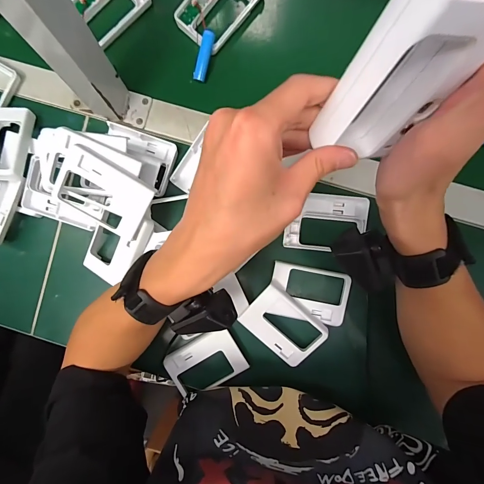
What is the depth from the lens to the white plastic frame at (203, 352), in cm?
37.8
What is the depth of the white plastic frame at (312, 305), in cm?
36.2
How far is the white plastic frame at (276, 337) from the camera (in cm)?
36.3
